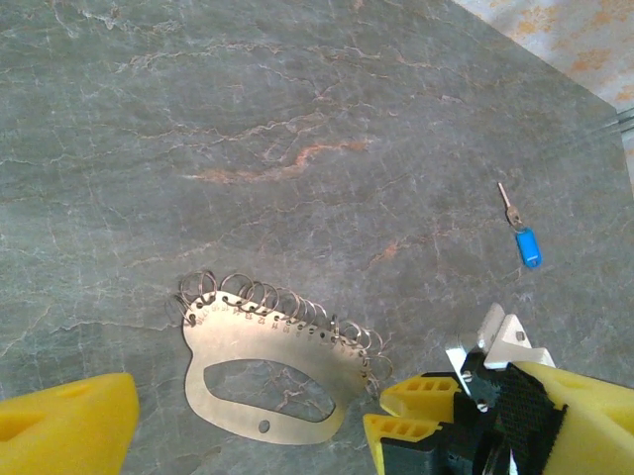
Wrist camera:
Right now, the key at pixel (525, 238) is 0.44 m from the gripper tips.
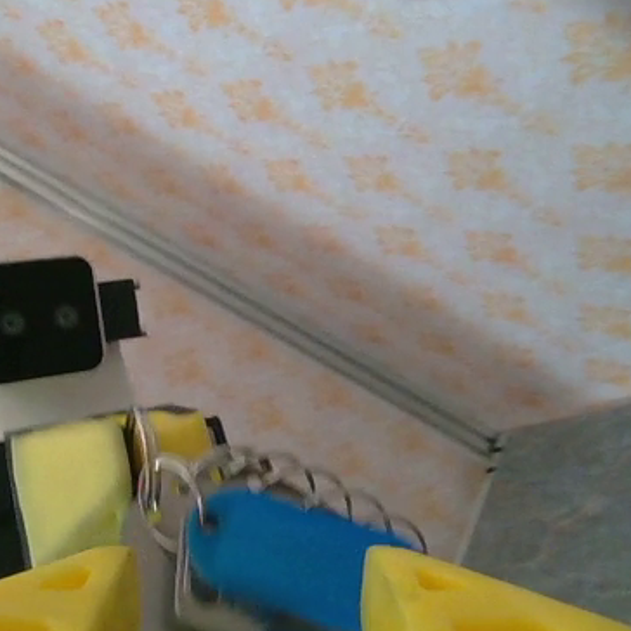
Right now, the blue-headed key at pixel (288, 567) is 0.04 m from the gripper tips.
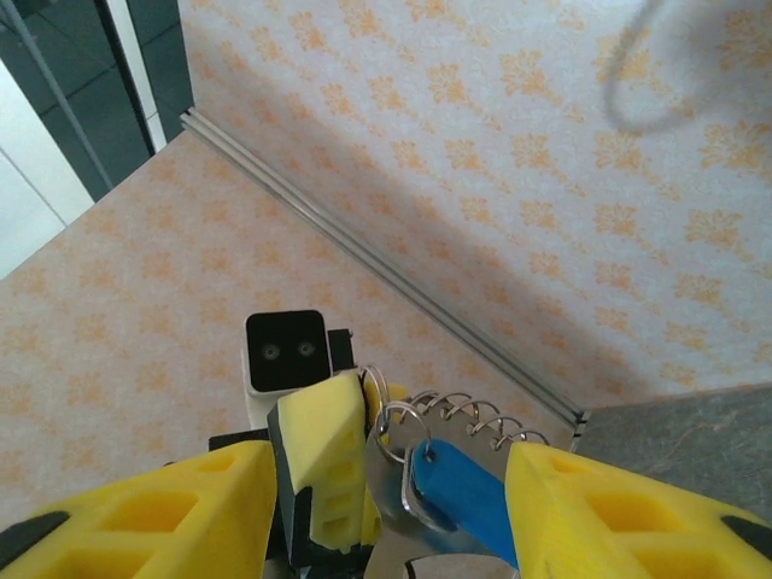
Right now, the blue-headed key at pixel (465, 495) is 0.05 m from the gripper tips.
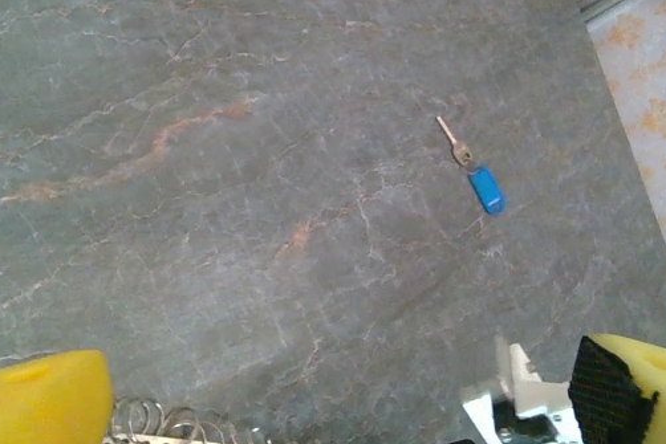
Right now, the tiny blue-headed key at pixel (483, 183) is 0.42 m from the gripper tips.
